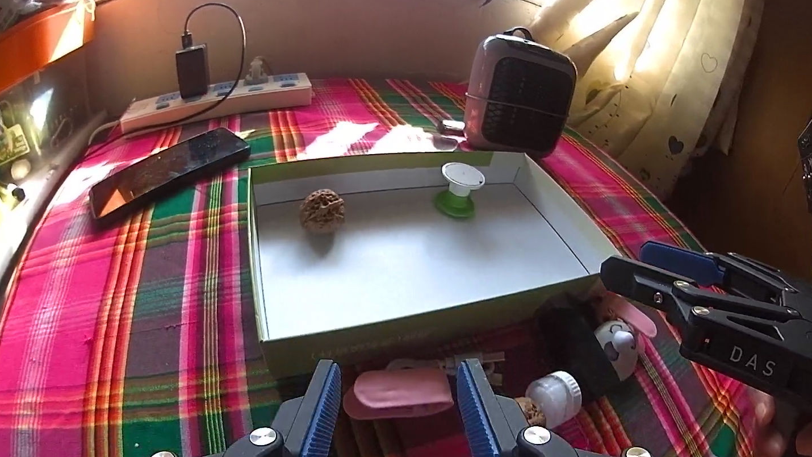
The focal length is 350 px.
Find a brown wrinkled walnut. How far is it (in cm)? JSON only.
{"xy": [323, 207], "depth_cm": 21.7}
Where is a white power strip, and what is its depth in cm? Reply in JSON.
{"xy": [282, 91], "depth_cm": 36.8}
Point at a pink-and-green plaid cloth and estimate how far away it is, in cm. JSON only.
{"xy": [128, 350], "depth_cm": 15.6}
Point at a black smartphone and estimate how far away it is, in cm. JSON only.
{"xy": [178, 166], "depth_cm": 25.8}
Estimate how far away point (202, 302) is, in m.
0.187
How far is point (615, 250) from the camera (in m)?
0.221
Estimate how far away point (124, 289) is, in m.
0.181
